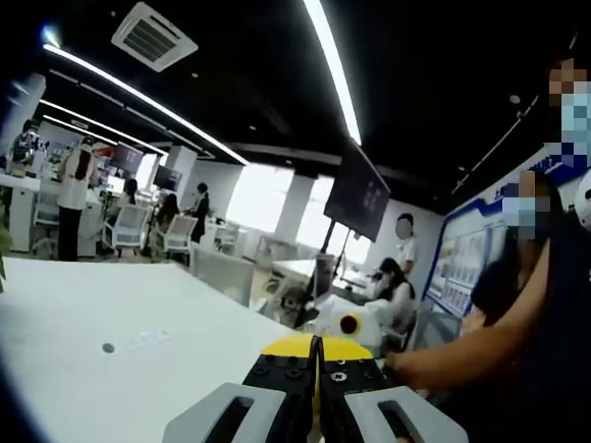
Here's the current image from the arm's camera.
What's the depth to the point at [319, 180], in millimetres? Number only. 5076
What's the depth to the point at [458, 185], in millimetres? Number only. 2758
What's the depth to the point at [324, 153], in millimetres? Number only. 4118
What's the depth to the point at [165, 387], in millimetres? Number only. 308
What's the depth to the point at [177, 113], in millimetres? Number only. 3295
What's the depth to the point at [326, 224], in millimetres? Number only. 4799
